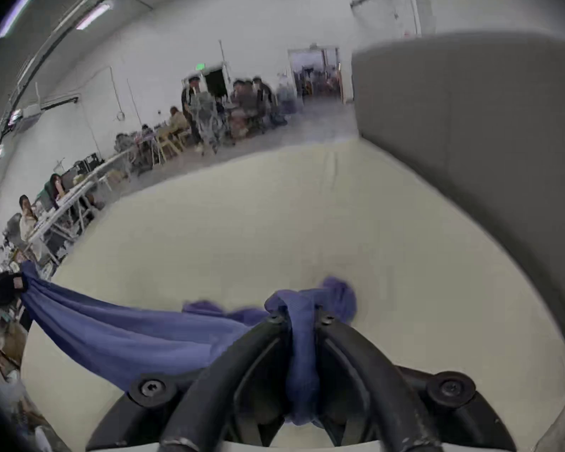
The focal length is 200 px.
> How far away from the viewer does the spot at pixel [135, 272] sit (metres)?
0.542 m
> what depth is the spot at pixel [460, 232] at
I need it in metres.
0.372 m
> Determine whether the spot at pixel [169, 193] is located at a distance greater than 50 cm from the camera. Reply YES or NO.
YES
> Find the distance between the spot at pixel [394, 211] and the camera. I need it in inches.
19.6 in
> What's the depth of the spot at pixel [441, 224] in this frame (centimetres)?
41.2 cm
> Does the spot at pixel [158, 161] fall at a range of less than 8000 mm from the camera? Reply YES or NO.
YES
